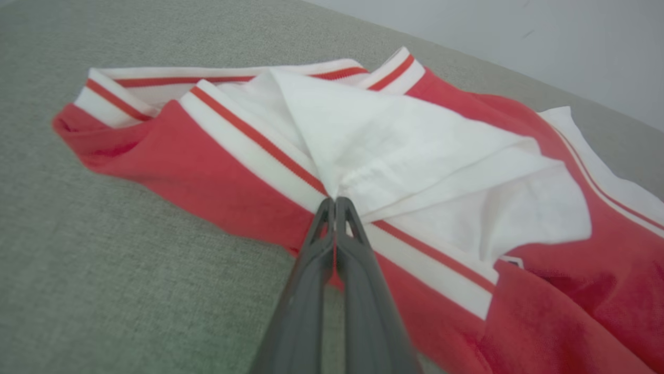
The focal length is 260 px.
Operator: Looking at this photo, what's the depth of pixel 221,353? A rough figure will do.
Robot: 0.10 meters.
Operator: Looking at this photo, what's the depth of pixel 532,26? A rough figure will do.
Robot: 0.40 meters.
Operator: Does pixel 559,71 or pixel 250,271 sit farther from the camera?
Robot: Pixel 559,71.
